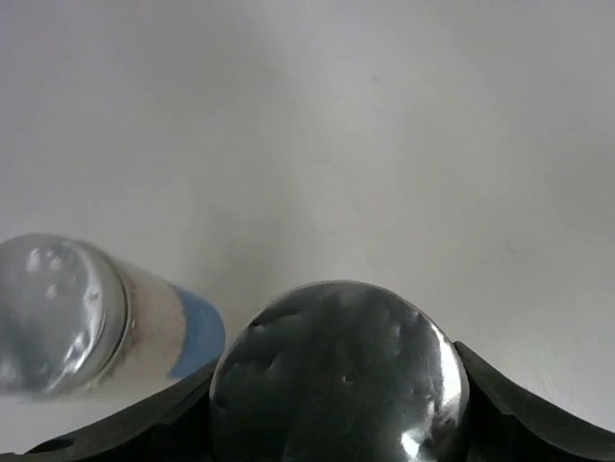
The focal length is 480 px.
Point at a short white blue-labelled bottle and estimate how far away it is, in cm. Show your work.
Position in the image: (74, 320)
Opposite edges: (100, 249), (100, 393)
Apparent size = 393 - 249 = 144 px
True size ≈ 5.2 cm
Distance = focal length × true size / apparent size = 480 × 5.2 / 144 = 17.3 cm
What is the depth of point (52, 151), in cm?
34.4
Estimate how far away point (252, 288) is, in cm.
31.3
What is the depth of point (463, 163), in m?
0.32
